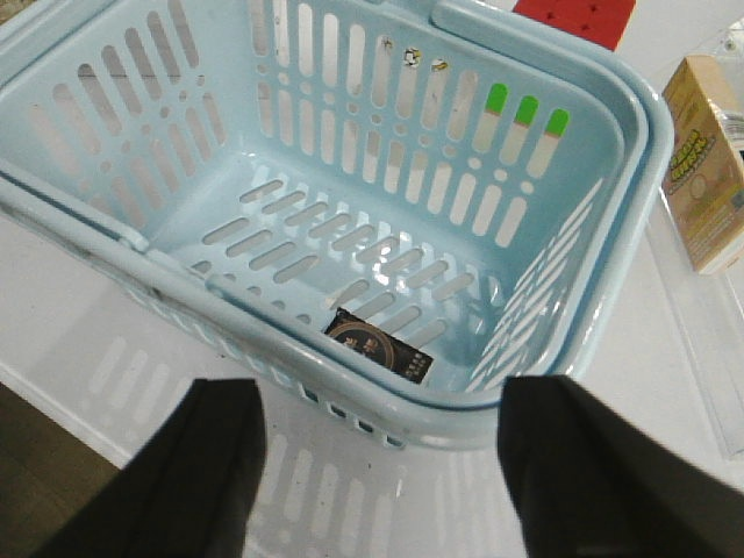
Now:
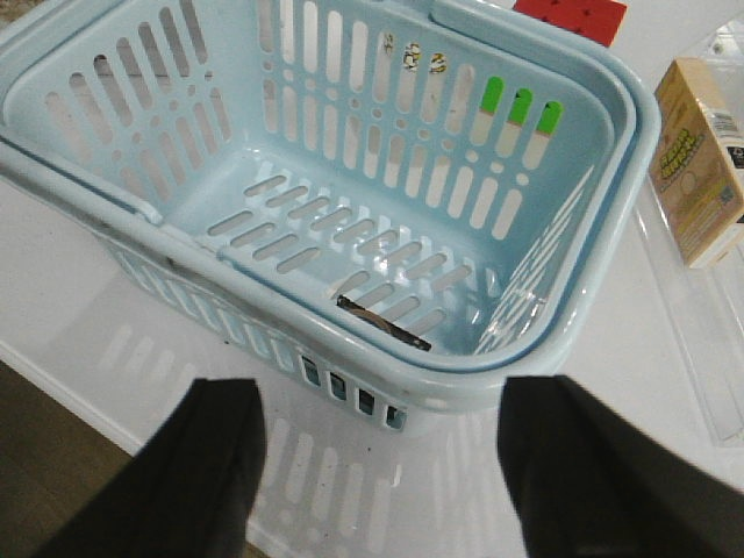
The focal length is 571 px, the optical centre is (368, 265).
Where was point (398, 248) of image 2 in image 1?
[398, 255]
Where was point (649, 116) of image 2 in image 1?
[661, 129]
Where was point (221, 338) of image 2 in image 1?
[217, 352]
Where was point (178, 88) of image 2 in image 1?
[169, 94]
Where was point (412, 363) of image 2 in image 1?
[410, 399]
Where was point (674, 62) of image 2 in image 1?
[685, 60]
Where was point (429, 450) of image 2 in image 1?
[431, 467]
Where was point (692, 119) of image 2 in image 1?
[703, 120]
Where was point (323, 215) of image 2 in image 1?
[321, 222]
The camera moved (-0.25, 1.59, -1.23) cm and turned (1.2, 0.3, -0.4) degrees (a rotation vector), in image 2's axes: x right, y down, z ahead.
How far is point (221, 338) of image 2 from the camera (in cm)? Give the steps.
Match in image 1: (217, 352)
Lens distortion: small
Corrected for the turn = (217, 352) rotated by (-1.2, -0.3, 0.4) degrees = (213, 363)
Shift in y = 363 − 338 = 25 px
Pixels from centre = 363 − 265 = 98 px
Depth = (focal length × move down − pixels from centre × move ahead) / shift = (571 × 1.59 − 98 × (-1.23)) / 25 = (907.89 − (-120.54)) / 25 = 1028.43 / 25 = 41.1 cm
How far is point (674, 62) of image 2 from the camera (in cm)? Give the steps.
Match in image 1: (685, 60)
Lens distortion: small
Corrected for the turn = (685, 60) rotated by (-1.2, -0.3, 0.4) degrees = (680, 76)
Shift in y = 76 − 62 = 14 px
Pixels from centre = 76 − 265 = -189 px
Depth = (focal length × move down − pixels from centre × move ahead) / shift = (571 × 1.59 − (-189) × (-1.23)) / 14 = (907.89 − 232.47) / 14 = 675.42 / 14 = 48.2 cm
